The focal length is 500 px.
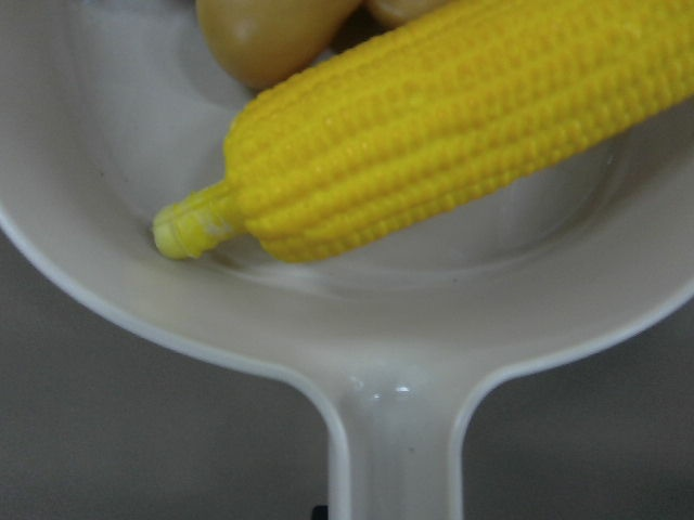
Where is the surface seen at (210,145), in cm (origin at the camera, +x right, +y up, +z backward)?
(-4.9, 4.2, -18.2)

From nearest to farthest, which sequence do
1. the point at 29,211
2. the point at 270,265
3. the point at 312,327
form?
1. the point at 29,211
2. the point at 312,327
3. the point at 270,265

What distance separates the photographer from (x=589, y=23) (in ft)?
0.42

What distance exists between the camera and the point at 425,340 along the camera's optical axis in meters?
0.15

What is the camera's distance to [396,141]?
133mm

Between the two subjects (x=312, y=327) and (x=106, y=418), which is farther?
(x=106, y=418)

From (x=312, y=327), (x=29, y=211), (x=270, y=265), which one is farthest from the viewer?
(x=270, y=265)

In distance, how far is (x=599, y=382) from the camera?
0.659 ft

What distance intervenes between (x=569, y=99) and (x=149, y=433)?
7.16 inches

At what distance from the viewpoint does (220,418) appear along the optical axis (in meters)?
0.19

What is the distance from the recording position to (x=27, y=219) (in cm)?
12.4

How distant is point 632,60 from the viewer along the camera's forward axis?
13.1 cm

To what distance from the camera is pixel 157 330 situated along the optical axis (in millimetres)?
119

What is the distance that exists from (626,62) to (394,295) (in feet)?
0.32

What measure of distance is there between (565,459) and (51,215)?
0.20 metres

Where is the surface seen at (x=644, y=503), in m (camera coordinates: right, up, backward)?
(0.123, -0.100, -0.208)

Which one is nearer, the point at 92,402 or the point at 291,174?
the point at 291,174

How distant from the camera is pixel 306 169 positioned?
13.5 centimetres

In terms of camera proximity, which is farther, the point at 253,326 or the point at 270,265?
the point at 270,265

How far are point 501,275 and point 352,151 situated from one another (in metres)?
0.08

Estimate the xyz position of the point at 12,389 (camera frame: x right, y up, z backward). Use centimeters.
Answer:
(-12.4, -4.7, -18.6)

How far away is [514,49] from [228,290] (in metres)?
0.11

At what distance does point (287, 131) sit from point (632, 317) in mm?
102
